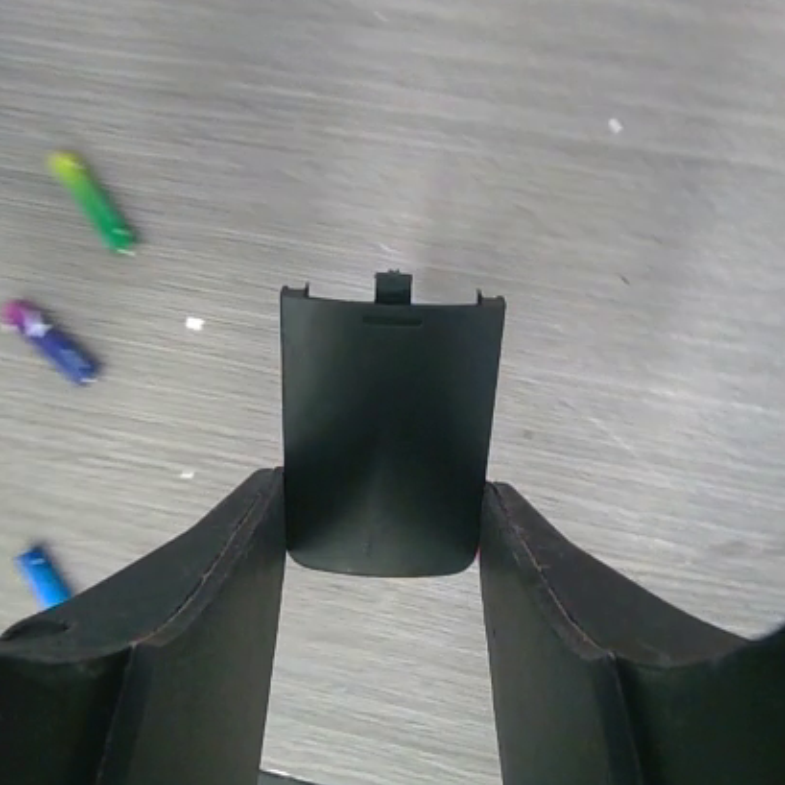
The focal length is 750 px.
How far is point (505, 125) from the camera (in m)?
0.267
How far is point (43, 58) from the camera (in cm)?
28.5
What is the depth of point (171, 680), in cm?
7.3
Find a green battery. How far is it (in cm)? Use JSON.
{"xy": [68, 164], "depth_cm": 28.3}
